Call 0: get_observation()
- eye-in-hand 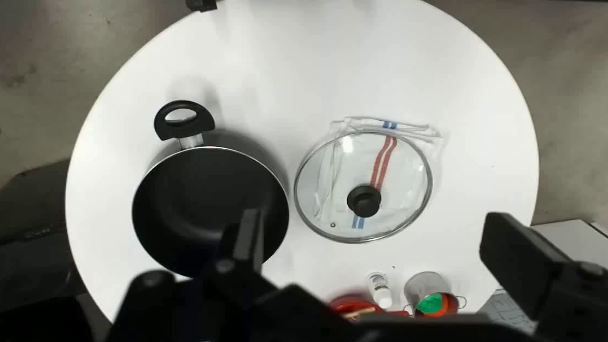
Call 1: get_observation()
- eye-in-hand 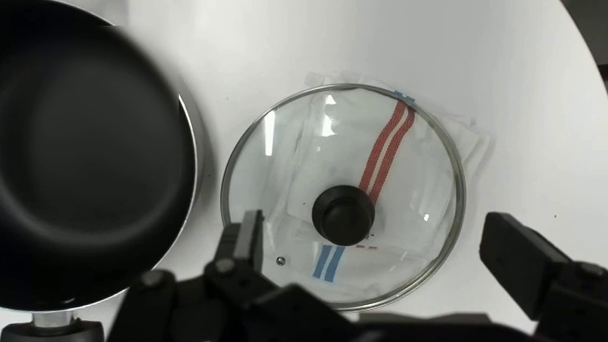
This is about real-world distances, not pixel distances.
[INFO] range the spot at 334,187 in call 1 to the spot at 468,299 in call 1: 22.1 centimetres.
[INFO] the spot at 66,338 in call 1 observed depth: 32.6 centimetres.
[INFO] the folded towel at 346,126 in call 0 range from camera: 69.6 centimetres.
